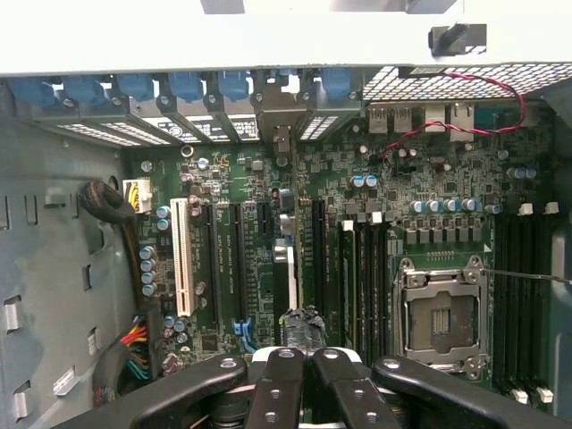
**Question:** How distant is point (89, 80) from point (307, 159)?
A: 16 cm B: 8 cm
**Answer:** A: 16 cm

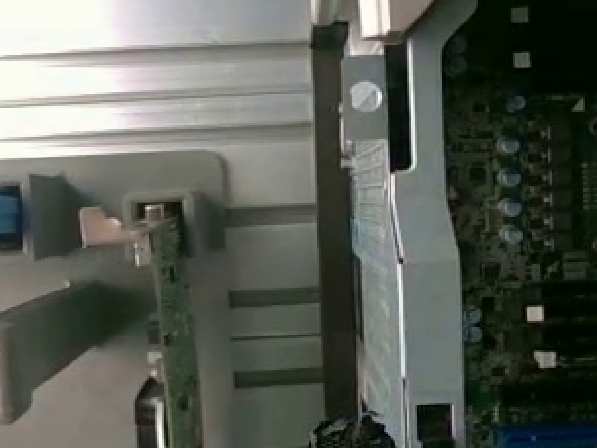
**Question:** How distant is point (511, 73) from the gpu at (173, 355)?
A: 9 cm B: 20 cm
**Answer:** B: 20 cm

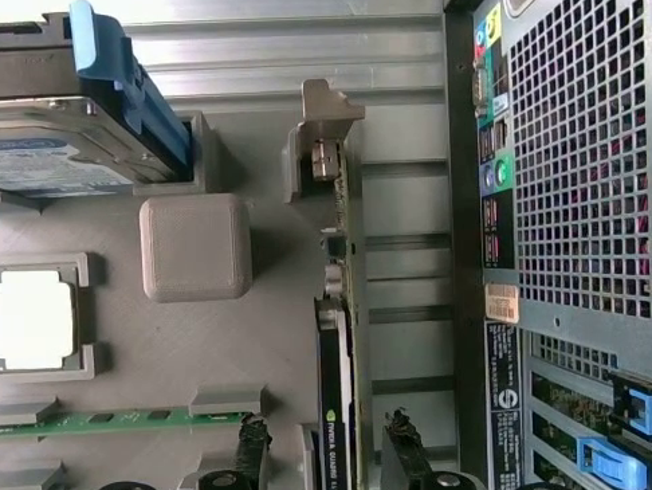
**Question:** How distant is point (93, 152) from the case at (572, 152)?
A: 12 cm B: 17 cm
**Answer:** B: 17 cm

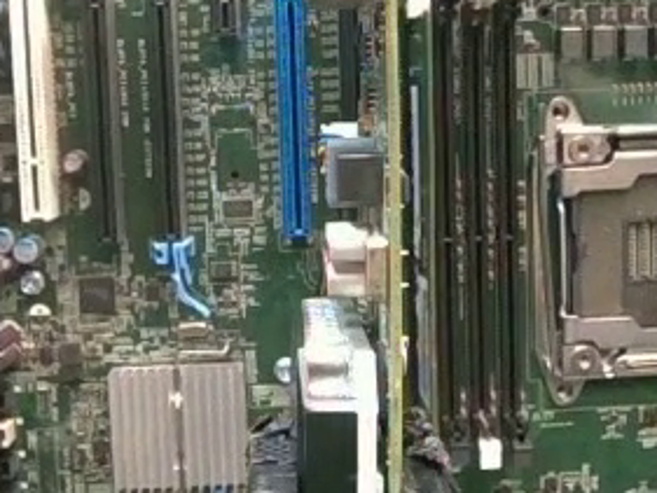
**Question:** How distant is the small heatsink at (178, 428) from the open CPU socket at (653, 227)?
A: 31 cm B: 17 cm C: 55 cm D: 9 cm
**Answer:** B: 17 cm

